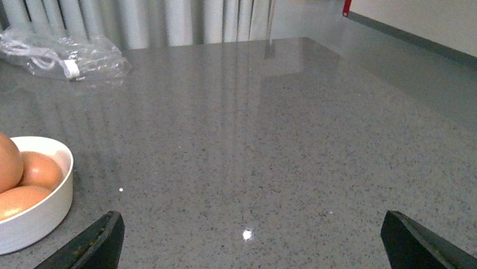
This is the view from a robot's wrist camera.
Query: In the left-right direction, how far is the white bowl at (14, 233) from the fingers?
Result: left: 165 millimetres
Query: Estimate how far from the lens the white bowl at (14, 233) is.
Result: 238 millimetres
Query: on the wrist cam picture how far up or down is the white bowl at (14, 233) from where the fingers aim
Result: down: 105 millimetres
